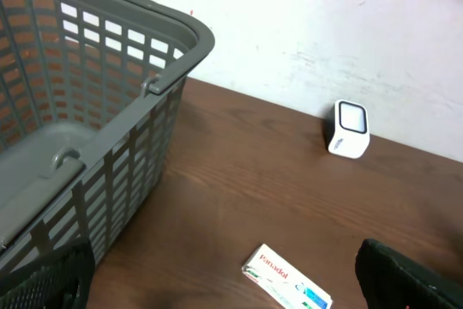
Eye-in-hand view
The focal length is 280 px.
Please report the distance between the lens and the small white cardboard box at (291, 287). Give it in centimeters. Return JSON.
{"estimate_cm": 39.4}
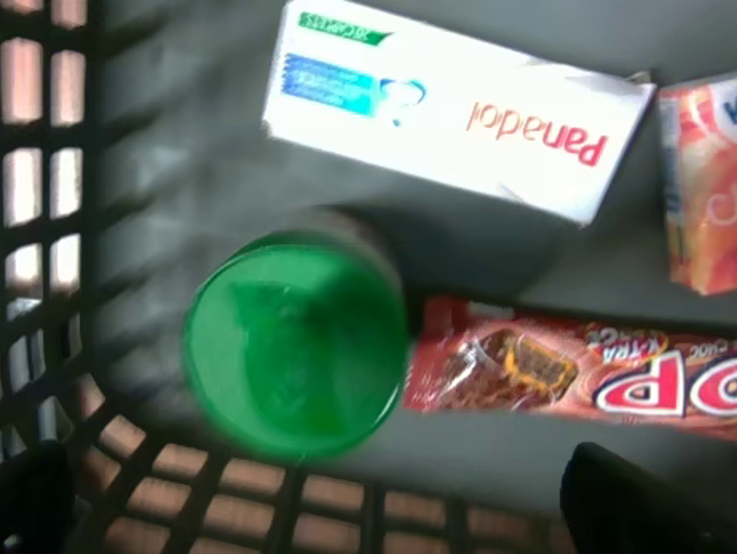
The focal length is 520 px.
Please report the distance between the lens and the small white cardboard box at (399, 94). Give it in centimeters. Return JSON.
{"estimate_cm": 18.3}
